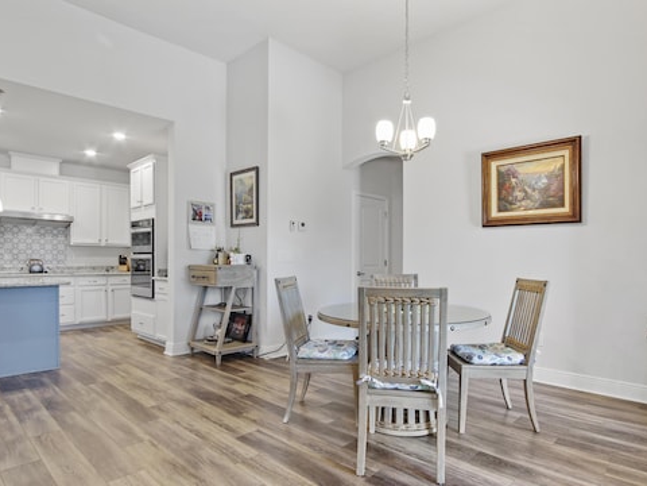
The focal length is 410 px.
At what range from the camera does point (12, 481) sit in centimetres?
218

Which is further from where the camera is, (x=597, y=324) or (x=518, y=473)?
(x=597, y=324)

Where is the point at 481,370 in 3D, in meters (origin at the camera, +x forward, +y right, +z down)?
(2.52, 1.00, 0.80)

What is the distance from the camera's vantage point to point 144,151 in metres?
6.51

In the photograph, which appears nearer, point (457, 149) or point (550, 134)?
point (550, 134)

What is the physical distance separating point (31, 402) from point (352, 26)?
4396 mm

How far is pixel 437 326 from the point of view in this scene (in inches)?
85.8

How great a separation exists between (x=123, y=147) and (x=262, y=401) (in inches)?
184

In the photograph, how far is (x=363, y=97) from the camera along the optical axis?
5.06 m

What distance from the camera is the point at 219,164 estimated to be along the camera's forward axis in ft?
16.9

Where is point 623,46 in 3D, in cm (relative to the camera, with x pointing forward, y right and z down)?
(303, 232, -152)

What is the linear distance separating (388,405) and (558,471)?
0.92m

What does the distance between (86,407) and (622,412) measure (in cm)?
387

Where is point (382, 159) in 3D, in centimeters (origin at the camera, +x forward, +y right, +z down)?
(621, 90, -126)

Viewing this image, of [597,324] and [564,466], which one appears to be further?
[597,324]

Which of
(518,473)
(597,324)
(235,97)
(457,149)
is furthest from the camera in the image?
(235,97)

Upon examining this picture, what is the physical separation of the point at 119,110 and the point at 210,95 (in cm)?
108

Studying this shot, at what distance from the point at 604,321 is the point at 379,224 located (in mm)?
3426

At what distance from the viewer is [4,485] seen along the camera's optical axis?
7.02 ft

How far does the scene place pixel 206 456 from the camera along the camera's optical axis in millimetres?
2357

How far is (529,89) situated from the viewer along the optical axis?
3.55m

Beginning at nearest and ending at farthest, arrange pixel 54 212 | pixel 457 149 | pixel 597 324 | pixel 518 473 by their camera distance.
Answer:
pixel 518 473
pixel 597 324
pixel 457 149
pixel 54 212

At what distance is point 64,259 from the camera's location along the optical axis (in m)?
7.36
